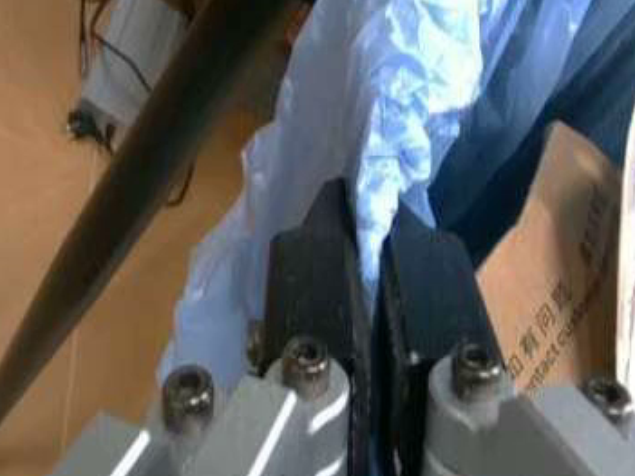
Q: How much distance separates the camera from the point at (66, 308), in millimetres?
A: 511mm
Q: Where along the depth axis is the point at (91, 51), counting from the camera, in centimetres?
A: 104.6cm
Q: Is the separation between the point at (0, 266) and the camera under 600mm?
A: no
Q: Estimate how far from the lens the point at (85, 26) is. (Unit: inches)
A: 41.5in
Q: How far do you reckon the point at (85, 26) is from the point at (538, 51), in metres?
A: 1.047m
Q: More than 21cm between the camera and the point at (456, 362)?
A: no
